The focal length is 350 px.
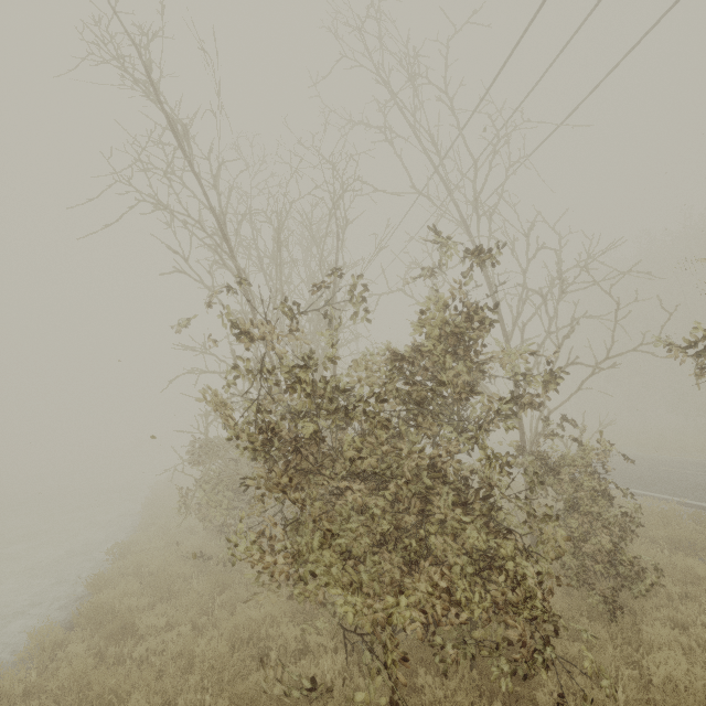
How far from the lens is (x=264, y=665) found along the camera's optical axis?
419 cm

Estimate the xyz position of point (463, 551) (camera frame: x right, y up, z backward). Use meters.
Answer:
(1.44, -2.56, -4.57)

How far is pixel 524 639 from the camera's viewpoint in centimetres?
376

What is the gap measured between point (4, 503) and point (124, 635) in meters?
25.4

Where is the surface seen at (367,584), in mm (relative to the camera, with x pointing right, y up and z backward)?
(173, -2683, -4098)

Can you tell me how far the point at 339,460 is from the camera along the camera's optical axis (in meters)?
4.59

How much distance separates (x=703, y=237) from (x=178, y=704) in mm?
33418

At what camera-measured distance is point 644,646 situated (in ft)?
16.3

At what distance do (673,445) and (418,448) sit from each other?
24.2 m

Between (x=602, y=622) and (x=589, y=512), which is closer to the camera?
(x=602, y=622)

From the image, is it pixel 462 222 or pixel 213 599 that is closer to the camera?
pixel 213 599

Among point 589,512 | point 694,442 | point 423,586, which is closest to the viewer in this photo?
point 423,586

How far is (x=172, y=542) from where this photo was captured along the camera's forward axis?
37.7ft

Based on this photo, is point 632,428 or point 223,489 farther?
point 632,428

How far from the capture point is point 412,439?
4379mm

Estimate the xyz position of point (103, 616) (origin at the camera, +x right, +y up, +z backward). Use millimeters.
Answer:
(-4891, -5150, -6910)

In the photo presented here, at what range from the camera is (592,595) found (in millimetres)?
5789

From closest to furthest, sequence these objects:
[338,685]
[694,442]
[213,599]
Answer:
[338,685], [213,599], [694,442]

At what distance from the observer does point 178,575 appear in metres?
8.45

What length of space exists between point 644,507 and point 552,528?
8.17 m
